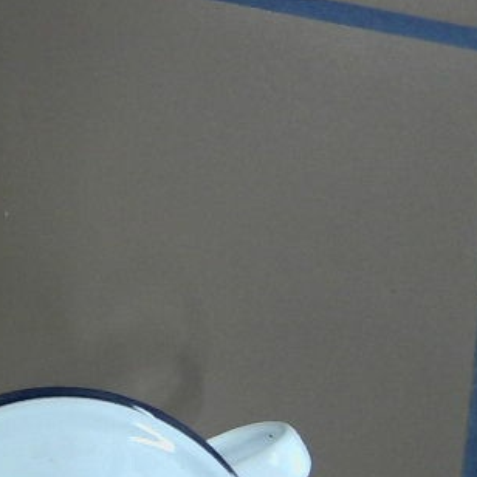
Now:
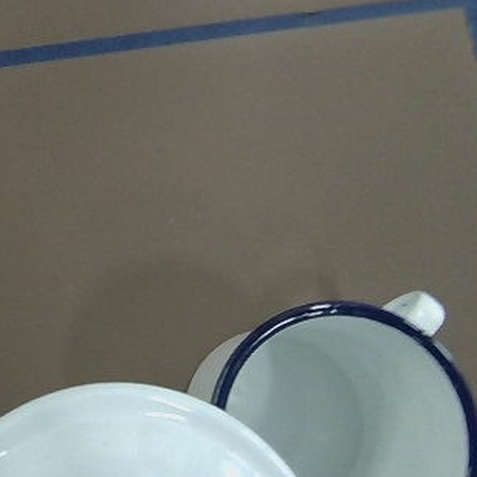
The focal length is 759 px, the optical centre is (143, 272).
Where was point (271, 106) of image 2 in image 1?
[38, 109]
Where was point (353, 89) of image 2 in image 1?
[147, 127]
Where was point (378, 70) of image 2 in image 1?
[187, 116]
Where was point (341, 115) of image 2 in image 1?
[117, 152]
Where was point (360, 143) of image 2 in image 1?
[124, 193]
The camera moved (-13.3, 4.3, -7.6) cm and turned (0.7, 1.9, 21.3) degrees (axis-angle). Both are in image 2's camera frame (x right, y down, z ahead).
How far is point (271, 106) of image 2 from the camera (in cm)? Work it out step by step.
Match in image 1: (38, 109)
Lens distortion: small
With the camera's turn undone = (38, 109) rotated by (-0.7, -1.9, -21.3) degrees = (-38, 172)
Disparity in x = -38 - 271 = -309 px
Pixels from centre = -38 - 143 = -181 px
Depth = (focal length * move right - pixels from centre * move ahead) / disparity = (759 * (-13.3) - (-181) * (-7.6)) / (-309) = (-10094.7 - 1375.6) / (-309) = -11470.3 / (-309) = 37.1 cm
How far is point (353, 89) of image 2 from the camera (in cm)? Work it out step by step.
Match in image 1: (147, 127)
Lens distortion: small
With the camera's turn undone = (147, 127) rotated by (-0.7, -1.9, -21.3) degrees = (71, 149)
Disparity in x = 71 - 353 = -282 px
Pixels from centre = 71 - 143 = -72 px
Depth = (focal length * move right - pixels from centre * move ahead) / disparity = (759 * (-13.3) - (-72) * (-7.6)) / (-282) = (-10094.7 - 547.2) / (-282) = -10641.9 / (-282) = 37.7 cm
